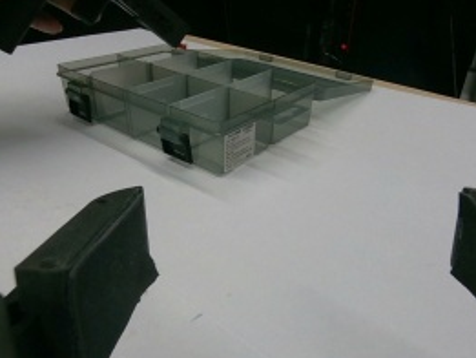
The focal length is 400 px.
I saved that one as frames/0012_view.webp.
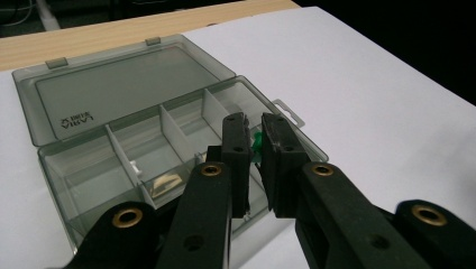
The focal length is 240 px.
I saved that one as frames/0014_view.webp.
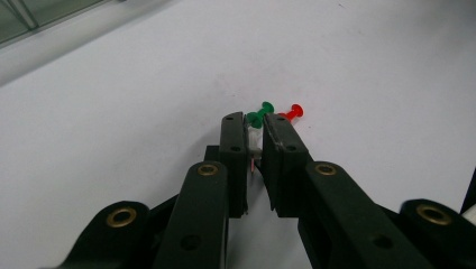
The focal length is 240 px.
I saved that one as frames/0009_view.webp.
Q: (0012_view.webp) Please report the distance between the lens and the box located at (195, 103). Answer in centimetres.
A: It's about 30.2 centimeters away.
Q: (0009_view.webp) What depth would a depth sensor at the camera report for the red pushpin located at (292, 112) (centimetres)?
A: 12.5 centimeters from the camera.
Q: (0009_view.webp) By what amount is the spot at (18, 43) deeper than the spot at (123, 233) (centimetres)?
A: The spot at (18, 43) is 6.6 centimeters farther back.
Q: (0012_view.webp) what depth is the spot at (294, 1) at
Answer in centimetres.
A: I'd estimate 163.4 centimeters.
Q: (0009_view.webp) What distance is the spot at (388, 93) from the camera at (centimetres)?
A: Close to 14.8 centimeters.
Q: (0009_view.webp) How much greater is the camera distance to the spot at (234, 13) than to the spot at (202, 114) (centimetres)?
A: Roughly 3.7 centimeters farther from the camera.
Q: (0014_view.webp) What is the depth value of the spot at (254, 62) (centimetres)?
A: Roughly 35.0 centimeters from the viewpoint.
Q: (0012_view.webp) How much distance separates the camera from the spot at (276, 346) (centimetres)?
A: Its depth is about 16.5 centimeters.
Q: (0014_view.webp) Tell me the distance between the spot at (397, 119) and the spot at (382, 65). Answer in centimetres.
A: Somewhere around 13.3 centimeters.
